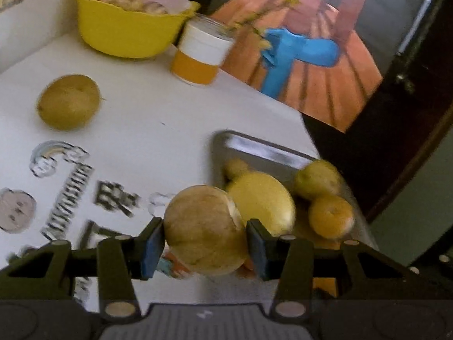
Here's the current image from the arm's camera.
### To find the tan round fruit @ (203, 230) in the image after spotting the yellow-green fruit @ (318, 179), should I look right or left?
Left.

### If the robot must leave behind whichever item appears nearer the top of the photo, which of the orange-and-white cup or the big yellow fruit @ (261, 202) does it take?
The big yellow fruit.

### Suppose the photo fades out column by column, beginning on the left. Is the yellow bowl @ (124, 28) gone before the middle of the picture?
Yes.

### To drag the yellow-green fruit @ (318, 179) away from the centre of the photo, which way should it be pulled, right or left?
Right.

